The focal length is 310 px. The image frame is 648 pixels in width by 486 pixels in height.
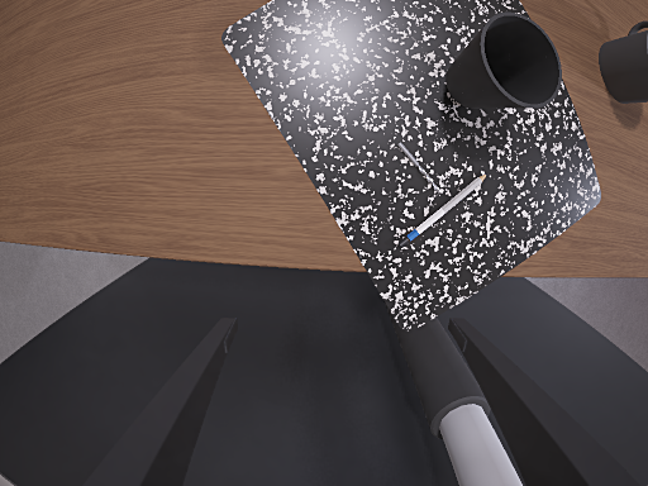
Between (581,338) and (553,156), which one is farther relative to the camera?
(581,338)

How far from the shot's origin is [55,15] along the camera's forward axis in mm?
223

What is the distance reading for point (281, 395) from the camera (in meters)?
0.527

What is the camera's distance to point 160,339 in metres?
0.649

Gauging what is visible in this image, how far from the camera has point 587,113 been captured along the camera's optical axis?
10.15 inches

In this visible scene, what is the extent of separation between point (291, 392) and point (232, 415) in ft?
0.404

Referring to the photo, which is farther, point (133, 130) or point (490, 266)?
point (490, 266)

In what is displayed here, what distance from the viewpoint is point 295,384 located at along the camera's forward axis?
0.562 metres

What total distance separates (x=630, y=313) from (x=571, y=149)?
2.274 m

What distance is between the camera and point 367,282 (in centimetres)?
108.9

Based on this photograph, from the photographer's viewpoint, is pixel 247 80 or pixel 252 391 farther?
pixel 252 391

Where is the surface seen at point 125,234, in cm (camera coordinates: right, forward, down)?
(-22.5, 30.4, -0.9)

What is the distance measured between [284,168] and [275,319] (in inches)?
23.36

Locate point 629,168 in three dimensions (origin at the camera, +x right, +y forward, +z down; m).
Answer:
(0.422, 0.272, -0.102)

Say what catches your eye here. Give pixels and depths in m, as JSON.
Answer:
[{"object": "cup", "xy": [511, 65], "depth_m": 0.213}, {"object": "pencil", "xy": [442, 211], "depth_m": 0.287}, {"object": "mug", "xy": [620, 70], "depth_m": 0.206}]

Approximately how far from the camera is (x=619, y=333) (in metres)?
1.434

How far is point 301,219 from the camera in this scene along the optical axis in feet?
0.979

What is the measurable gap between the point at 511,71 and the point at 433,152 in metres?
0.114
